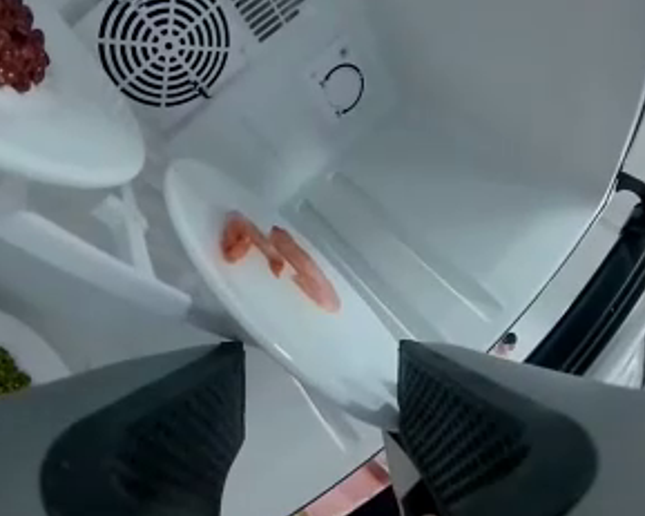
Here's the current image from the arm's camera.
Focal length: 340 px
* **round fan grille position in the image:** (161, 39)
